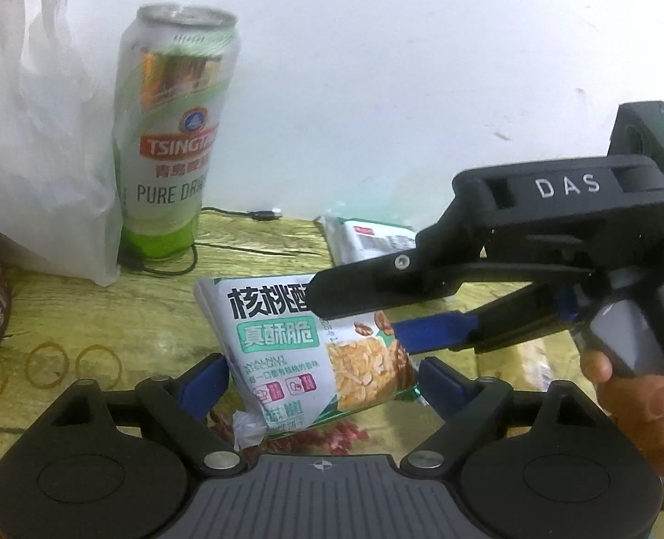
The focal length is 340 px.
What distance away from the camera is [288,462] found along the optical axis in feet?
0.198

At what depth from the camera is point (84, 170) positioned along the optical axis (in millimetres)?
130

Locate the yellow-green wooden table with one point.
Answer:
(148, 308)

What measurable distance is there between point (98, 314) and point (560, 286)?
24.5 cm

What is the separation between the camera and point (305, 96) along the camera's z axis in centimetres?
22.1

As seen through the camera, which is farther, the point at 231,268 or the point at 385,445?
the point at 231,268

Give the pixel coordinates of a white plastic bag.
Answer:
[42, 138]

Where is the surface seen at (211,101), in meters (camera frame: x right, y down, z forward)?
(-0.061, -0.087, 0.155)

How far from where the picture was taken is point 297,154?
0.258 m

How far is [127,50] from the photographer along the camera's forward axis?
0.390 ft

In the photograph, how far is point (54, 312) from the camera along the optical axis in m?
0.165

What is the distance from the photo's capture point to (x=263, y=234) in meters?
0.285

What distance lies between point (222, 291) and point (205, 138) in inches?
3.66

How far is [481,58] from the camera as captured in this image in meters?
0.219

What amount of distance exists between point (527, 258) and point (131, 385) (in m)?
0.198

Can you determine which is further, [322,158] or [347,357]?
[322,158]

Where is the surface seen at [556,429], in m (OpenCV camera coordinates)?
(0.052, 0.037, 0.062)

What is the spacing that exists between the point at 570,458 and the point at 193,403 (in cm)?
11.0

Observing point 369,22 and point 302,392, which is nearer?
point 302,392

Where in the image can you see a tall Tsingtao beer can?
(171, 160)
